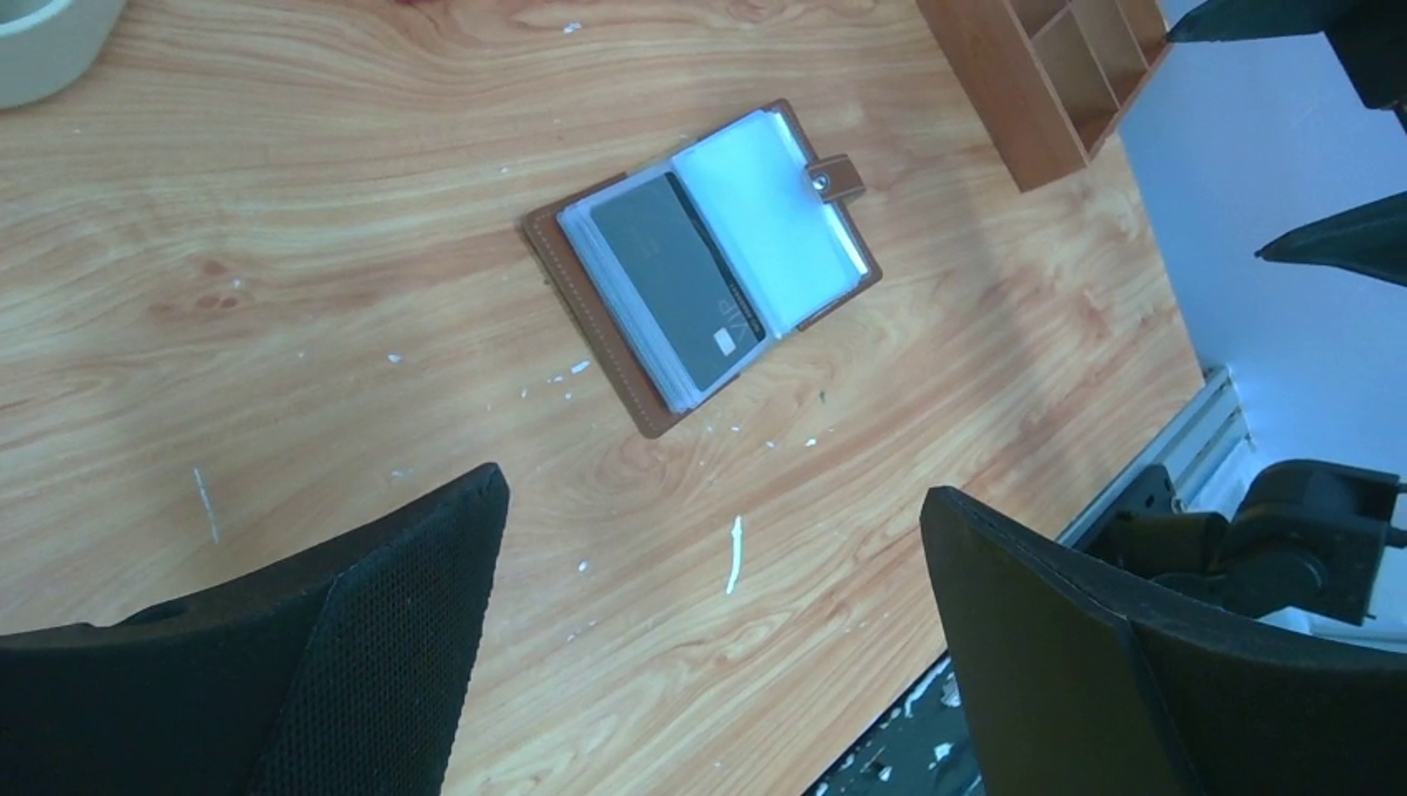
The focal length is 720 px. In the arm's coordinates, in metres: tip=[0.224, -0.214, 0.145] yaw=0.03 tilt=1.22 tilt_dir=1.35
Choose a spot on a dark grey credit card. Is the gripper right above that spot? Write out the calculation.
Dark grey credit card: pixel (652, 231)
Where the gripper would land: (498, 535)
Offset right in the picture ~ 0.045 m
Offset up in the picture ~ 0.128 m
Picture right, in the arm's axes = (cos(yaw), sin(yaw)) = (cos(0.03), sin(0.03)) = (1.000, 0.030)
Picture up, in the arm's axes = (-sin(yaw), cos(yaw)) = (-0.030, 1.000)
Move = offset right * picture right + offset up * picture up = 0.045 * (1.000, 0.030) + 0.128 * (-0.030, 1.000) = (0.041, 0.129) m
Target = tip + move = (0.224, -0.214) + (0.041, 0.129) = (0.265, -0.085) m
Length of the move = sqrt(0.041**2 + 0.129**2) = 0.135 m
Lined up (within 0.02 m)? 0.135 >= 0.02, so no
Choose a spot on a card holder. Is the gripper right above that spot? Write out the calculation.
Card holder: pixel (833, 174)
Where the gripper would land: (498, 535)
Offset right in the picture ~ 0.133 m
Offset up in the picture ~ 0.181 m
Picture right, in the arm's axes = (cos(yaw), sin(yaw)) = (cos(0.03), sin(0.03)) = (1.000, 0.030)
Picture up, in the arm's axes = (-sin(yaw), cos(yaw)) = (-0.030, 1.000)
Move = offset right * picture right + offset up * picture up = 0.133 * (1.000, 0.030) + 0.181 * (-0.030, 1.000) = (0.128, 0.185) m
Target = tip + move = (0.224, -0.214) + (0.128, 0.185) = (0.352, -0.029) m
Length of the move = sqrt(0.128**2 + 0.185**2) = 0.225 m
Lined up (within 0.02 m)? 0.225 >= 0.02, so no
